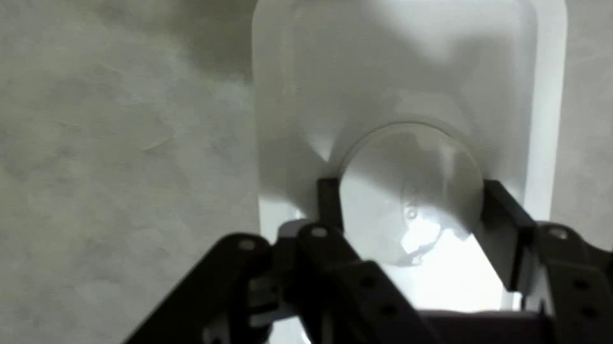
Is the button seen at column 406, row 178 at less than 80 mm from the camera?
nope

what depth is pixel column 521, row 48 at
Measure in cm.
approximately 16 cm

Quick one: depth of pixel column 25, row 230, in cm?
approximately 47 cm

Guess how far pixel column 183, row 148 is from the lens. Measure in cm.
approximately 42 cm

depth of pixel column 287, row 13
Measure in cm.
approximately 16 cm

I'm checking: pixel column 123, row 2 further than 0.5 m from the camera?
nope

